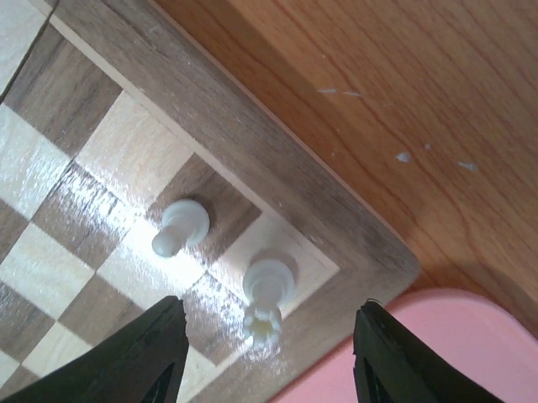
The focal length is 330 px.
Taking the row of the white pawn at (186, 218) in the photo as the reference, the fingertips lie below it.
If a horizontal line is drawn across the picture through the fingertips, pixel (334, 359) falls below it.
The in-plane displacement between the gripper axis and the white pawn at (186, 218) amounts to 1.1 inches to the left and 0.8 inches up.
